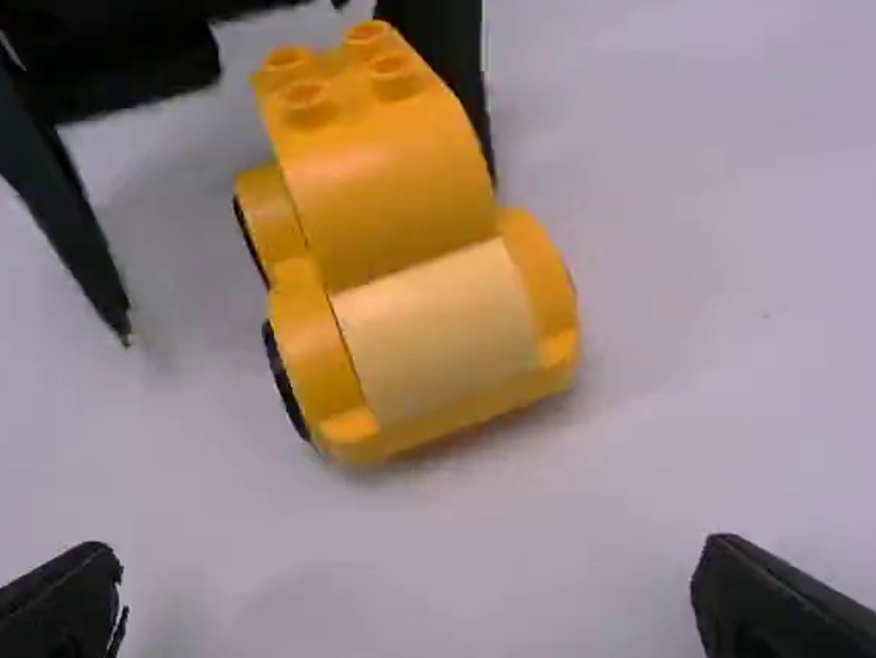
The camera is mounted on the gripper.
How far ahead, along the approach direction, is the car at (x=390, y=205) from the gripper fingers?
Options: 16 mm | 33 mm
33 mm
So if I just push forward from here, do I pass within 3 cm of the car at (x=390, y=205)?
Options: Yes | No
No
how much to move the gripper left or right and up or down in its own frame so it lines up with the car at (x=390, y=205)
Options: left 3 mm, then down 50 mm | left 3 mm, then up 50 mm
left 3 mm, then up 50 mm
